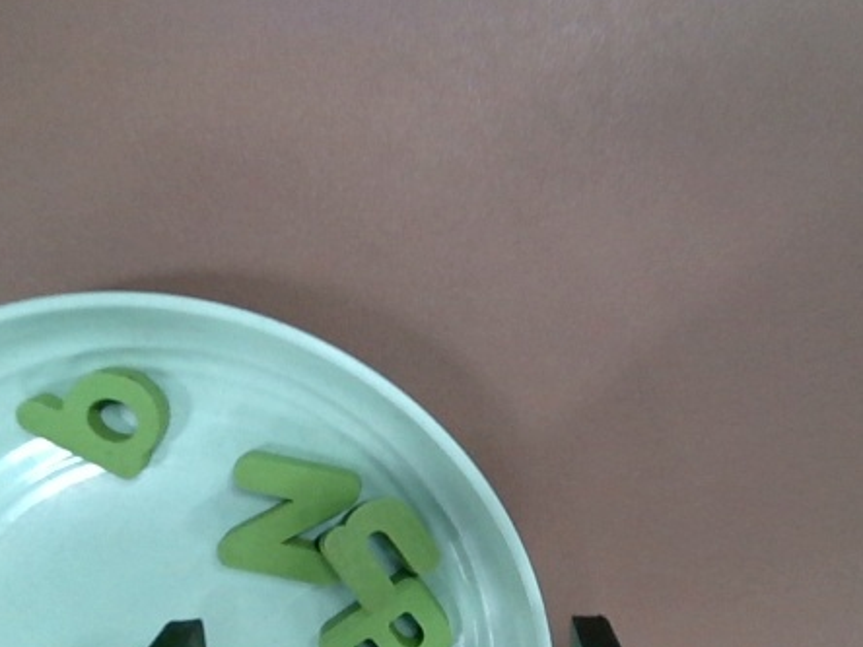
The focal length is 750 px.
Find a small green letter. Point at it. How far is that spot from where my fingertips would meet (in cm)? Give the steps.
Where the fingertips would meet: at (389, 640), depth ≈ 16.4 cm
Small green letter: at (70, 422), depth ≈ 18.3 cm
Ahead = object depth - fingertip depth = 18.3 - 16.4 = 1.9 cm
Right of the fingertips ≈ -7.9 cm
Down from the fingertips ≈ -4.6 cm
Straight-line distance = √(ahead² + right² + down²) = √(1.9² + (-7.9)² + (-4.6)²) = 9.3 cm
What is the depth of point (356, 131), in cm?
19.1
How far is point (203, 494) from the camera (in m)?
0.196
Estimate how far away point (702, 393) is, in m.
0.203
